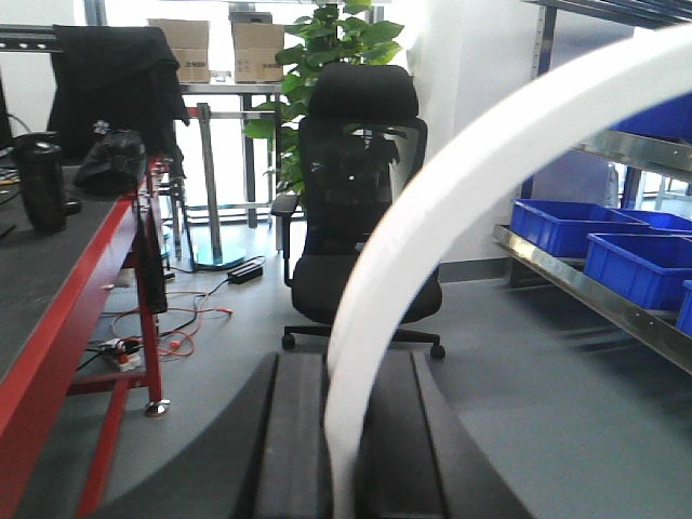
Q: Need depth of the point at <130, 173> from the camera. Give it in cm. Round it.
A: Its depth is about 137 centimetres.
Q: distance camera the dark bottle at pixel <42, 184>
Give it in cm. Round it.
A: It's about 108 centimetres away.
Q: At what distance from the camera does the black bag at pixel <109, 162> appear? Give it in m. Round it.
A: 1.36 metres or so.
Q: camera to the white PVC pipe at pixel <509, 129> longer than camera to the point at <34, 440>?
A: No
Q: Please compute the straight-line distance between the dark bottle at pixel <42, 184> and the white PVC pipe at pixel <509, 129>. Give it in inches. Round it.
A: The distance is about 47 inches.
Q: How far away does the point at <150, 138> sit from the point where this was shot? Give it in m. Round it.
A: Somewhere near 1.84 metres.
